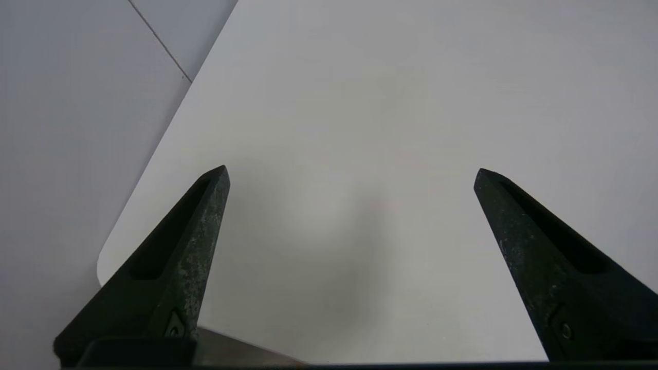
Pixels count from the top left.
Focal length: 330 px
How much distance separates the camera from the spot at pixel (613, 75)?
The camera is 25 centimeters from the spot at pixel (613, 75).
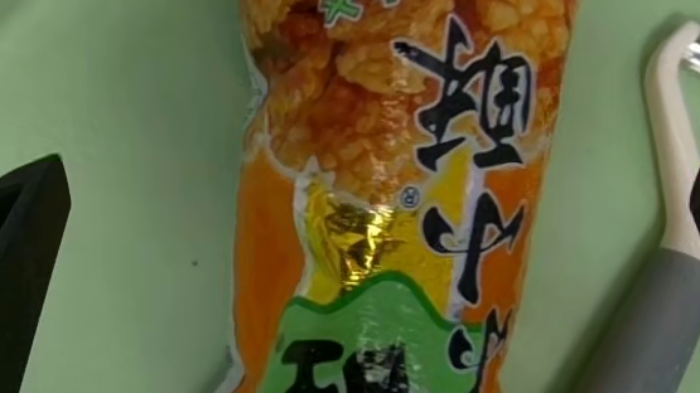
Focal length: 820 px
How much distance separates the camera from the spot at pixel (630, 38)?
The camera is 23 centimeters from the spot at pixel (630, 38).
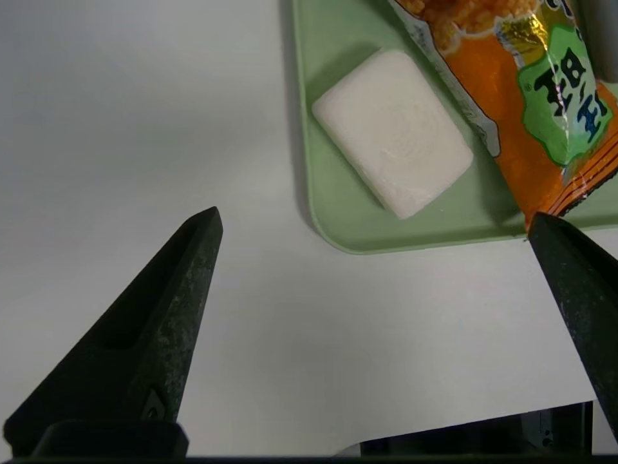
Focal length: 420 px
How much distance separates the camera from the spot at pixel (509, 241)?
The camera is 28 centimeters from the spot at pixel (509, 241).
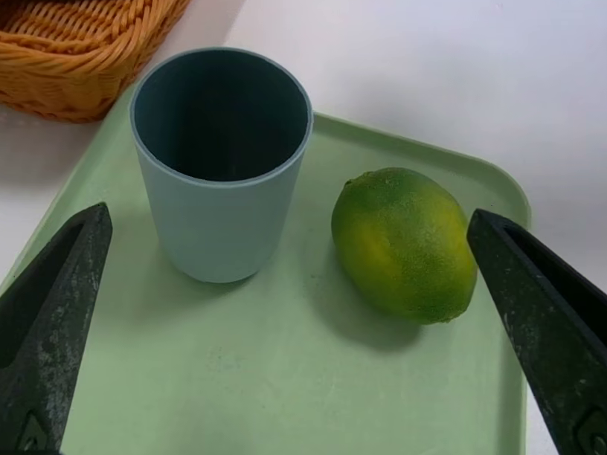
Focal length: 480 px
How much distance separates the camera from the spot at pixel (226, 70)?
The camera is 21 centimeters from the spot at pixel (226, 70).
